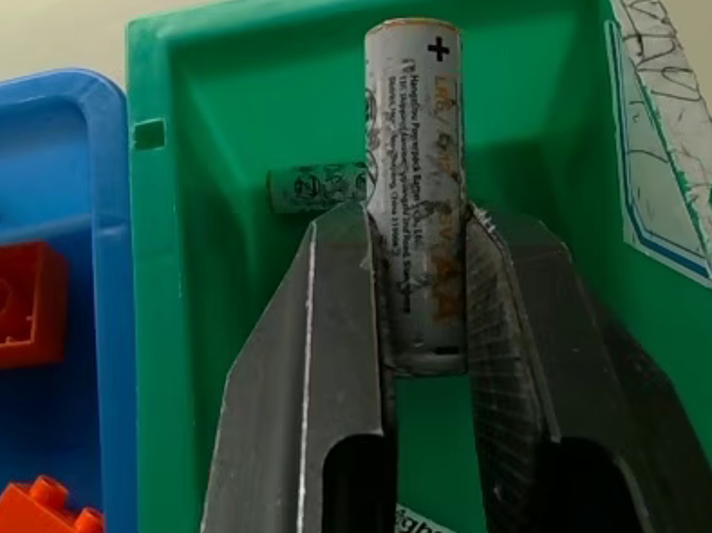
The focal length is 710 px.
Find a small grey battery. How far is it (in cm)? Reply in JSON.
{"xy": [414, 121], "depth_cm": 9.5}
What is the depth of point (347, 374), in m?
0.062
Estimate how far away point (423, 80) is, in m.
0.096
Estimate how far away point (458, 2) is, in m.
0.161
